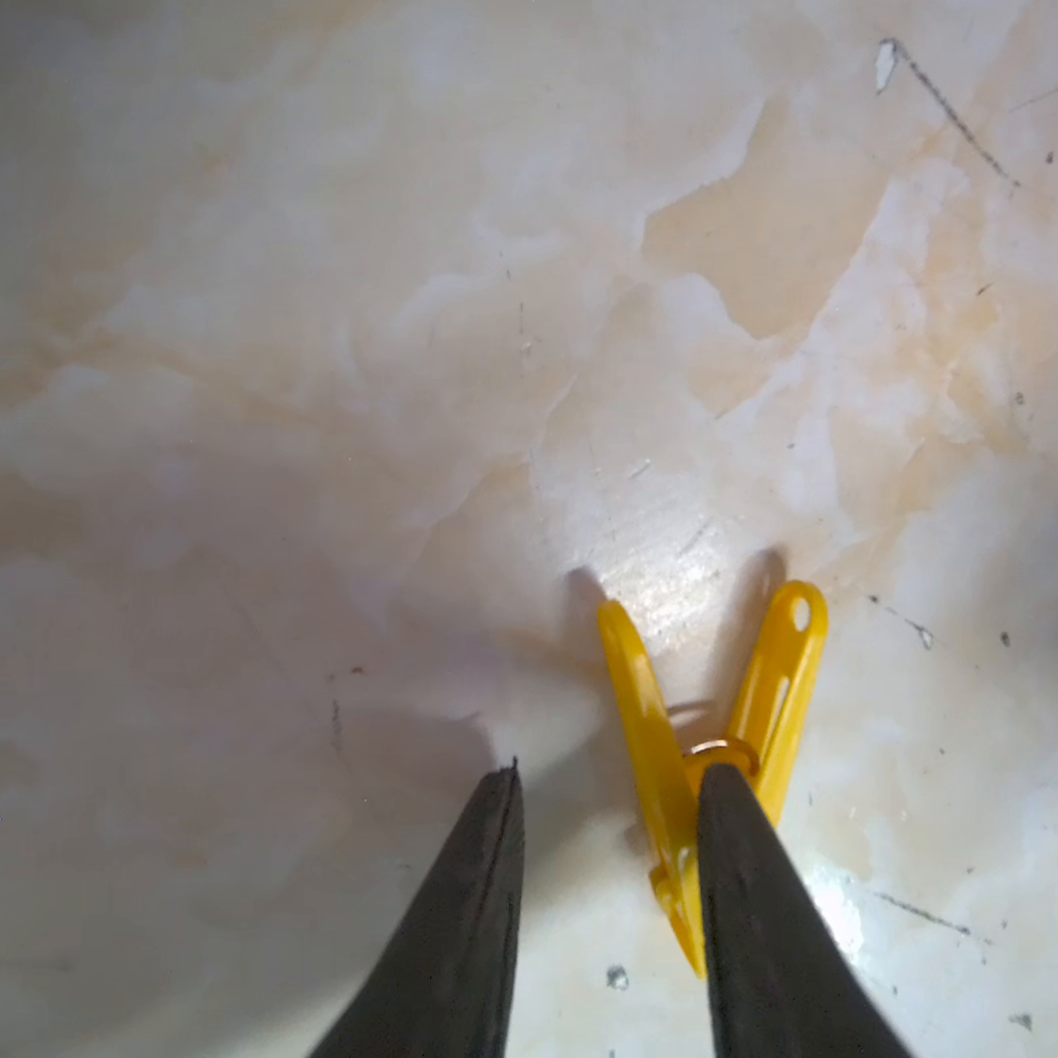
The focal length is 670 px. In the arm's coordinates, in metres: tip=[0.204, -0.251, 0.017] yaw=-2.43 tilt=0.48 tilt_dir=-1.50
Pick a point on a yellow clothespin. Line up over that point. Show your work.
Yellow clothespin: at (775, 694)
Where the gripper would land: (579, 785)
Gap right in the picture ~ 0.031 m
Gap up in the picture ~ 0.012 m
Picture right, in the arm's axes = (cos(yaw), sin(yaw)) = (cos(-2.43), sin(-2.43)) = (-0.757, -0.653)
Picture up, in the arm's axes = (-sin(yaw), cos(yaw)) = (0.653, -0.757)
Move = gap right * picture right + gap up * picture up = 0.031 * (-0.757, -0.653) + 0.012 * (0.653, -0.757) = (-0.016, -0.029) m
Goal = tip + move = (0.204, -0.251) + (-0.016, -0.029) = (0.188, -0.280) m
Distance to move = sqrt((-0.016)**2 + (-0.029)**2) = 0.033 m
Lined up before moving (within 0.02 m)? 0.033 >= 0.02, so no
